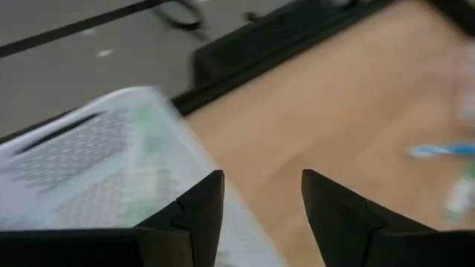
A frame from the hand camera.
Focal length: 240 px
gripper advance to level with the white basket near (90, 159):
10.4 centimetres
the white basket near (90, 159) lateral side:
Left
